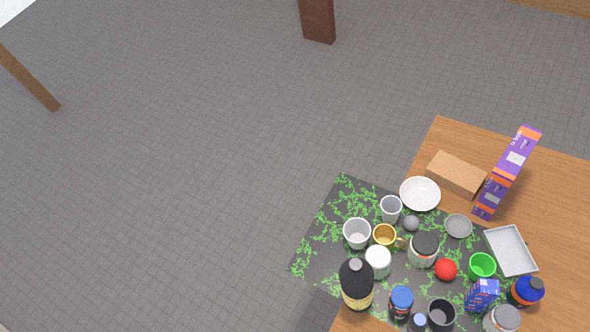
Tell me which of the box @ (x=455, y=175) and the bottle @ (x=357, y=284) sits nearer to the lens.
The bottle
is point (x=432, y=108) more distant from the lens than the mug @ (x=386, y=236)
Yes
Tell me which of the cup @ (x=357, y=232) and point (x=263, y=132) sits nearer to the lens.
The cup @ (x=357, y=232)
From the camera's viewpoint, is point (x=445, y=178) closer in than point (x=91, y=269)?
Yes
